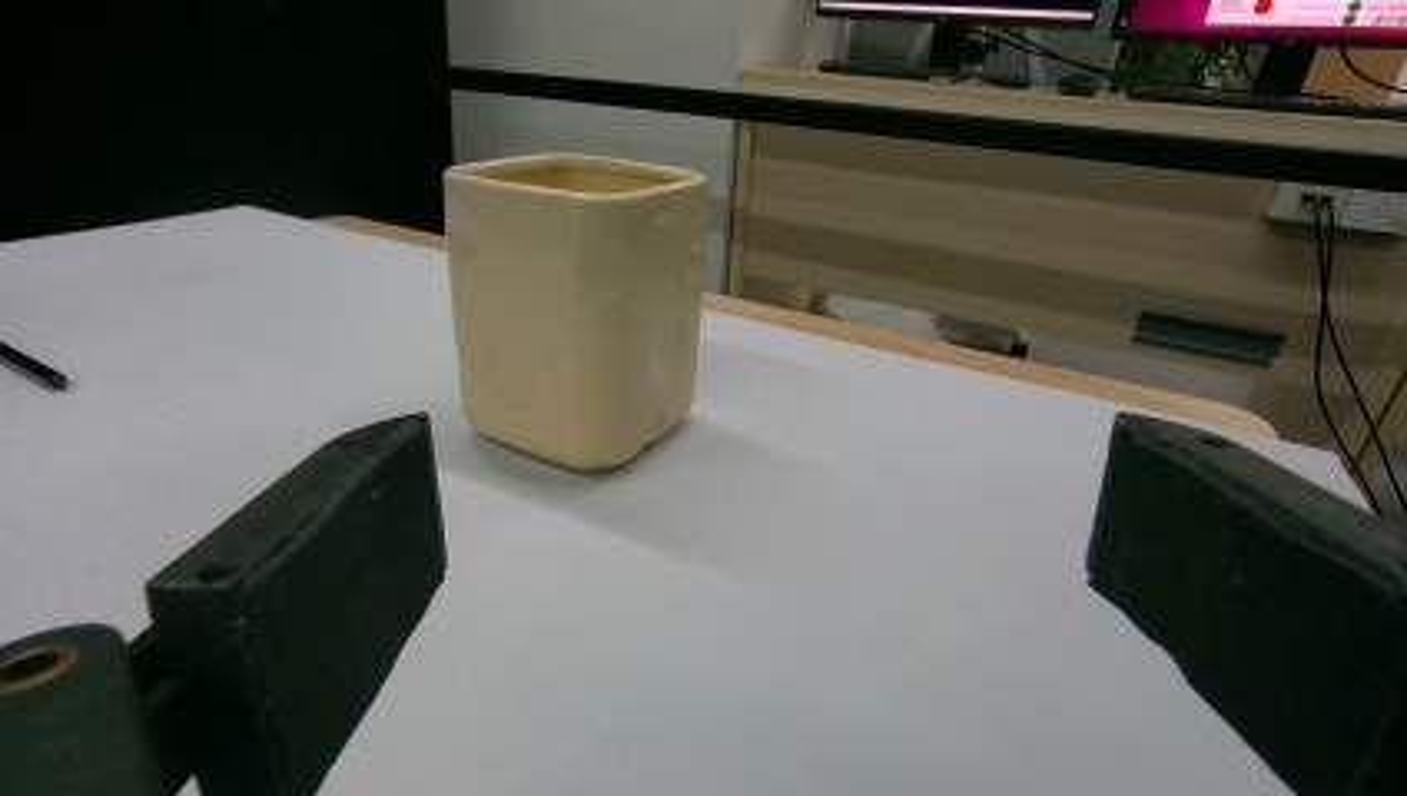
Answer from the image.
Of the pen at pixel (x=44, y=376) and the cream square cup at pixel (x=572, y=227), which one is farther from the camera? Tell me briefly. the pen
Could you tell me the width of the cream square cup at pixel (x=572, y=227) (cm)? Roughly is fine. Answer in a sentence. My estimate is 10 centimeters.
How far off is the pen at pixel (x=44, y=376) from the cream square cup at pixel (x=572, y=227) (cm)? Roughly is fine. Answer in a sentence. It comes to 27 centimeters.
